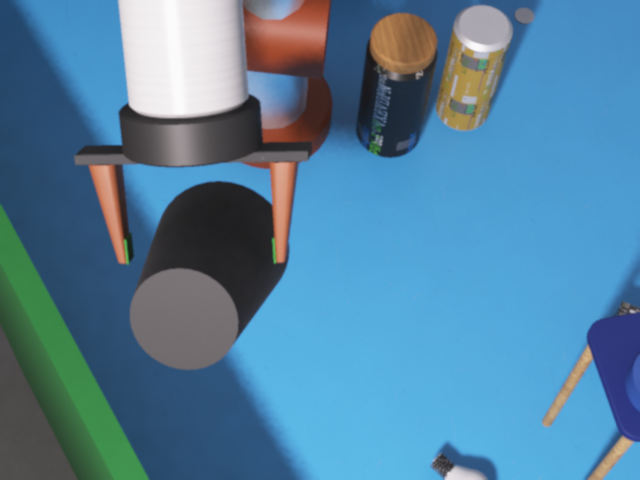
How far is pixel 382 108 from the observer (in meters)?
1.084

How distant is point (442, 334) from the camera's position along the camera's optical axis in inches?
42.17

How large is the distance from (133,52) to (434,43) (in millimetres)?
461

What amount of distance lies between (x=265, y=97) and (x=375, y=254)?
0.176 m

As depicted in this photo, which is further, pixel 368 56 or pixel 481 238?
pixel 481 238

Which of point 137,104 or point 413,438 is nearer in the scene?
point 137,104

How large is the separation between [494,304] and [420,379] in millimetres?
102

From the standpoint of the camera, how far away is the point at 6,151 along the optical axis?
1142 mm

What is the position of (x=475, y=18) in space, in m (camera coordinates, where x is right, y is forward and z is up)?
(0.139, 1.073, 0.198)

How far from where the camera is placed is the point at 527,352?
1.066 meters

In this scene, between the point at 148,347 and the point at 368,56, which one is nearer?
the point at 148,347

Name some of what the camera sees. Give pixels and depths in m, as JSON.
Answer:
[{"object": "coin", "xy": [524, 16], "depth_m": 1.246}, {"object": "can", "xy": [473, 66], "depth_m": 1.081}]

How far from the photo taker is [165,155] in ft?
2.066

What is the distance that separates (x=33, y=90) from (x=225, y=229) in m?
0.565

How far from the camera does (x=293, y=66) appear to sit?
1018 mm

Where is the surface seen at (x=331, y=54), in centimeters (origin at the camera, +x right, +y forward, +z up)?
(1.2, 121.4, 18.8)

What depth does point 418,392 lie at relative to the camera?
1044 millimetres

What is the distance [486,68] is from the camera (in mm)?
1084
